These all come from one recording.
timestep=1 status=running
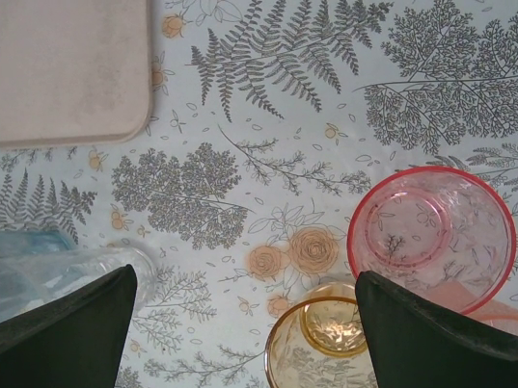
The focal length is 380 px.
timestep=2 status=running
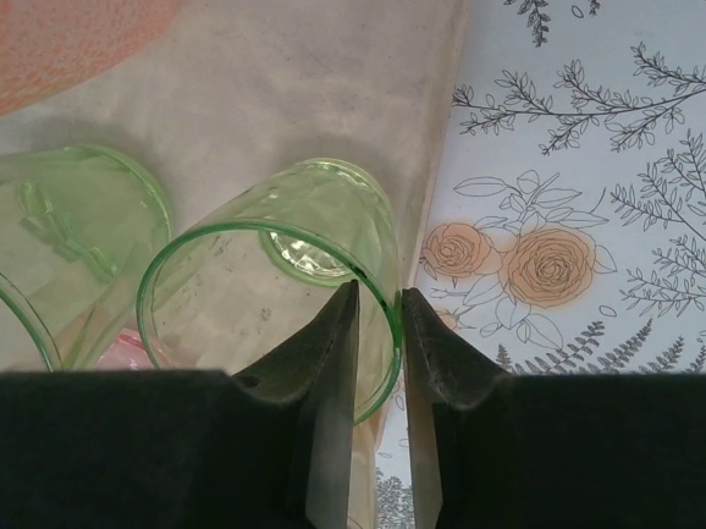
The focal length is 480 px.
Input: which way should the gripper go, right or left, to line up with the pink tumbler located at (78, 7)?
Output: left
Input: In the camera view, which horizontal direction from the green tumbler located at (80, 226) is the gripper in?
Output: right
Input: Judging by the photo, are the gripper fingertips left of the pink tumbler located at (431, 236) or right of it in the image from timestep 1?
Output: left
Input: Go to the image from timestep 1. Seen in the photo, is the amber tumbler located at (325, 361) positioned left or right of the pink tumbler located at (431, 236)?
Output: left
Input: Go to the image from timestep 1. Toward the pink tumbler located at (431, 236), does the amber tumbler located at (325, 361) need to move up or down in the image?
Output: up
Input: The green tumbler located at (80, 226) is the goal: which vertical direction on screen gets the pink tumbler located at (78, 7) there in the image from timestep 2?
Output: down
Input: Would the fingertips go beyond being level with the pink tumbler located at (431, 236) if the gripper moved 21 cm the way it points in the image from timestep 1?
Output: yes
